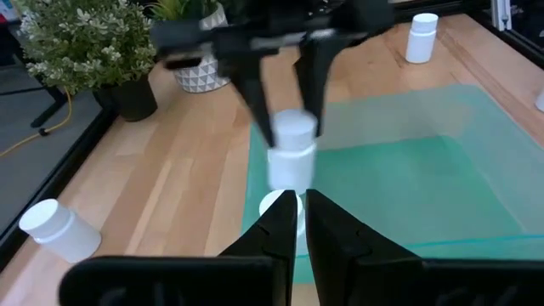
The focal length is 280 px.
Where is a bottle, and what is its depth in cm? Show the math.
Pixel: (422, 37)
Edge pixels: (409, 35), (434, 40)
Size in the image = √((434 - 409)² + (40 - 35)²) = 25 px
Physical size ≈ 4.1 cm
Depth = focal length · physical size / size in the image = 280 · 4.1 / 25 = 45.9 cm
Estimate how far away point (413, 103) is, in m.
0.320
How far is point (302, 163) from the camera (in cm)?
22.6
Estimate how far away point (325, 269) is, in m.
0.083
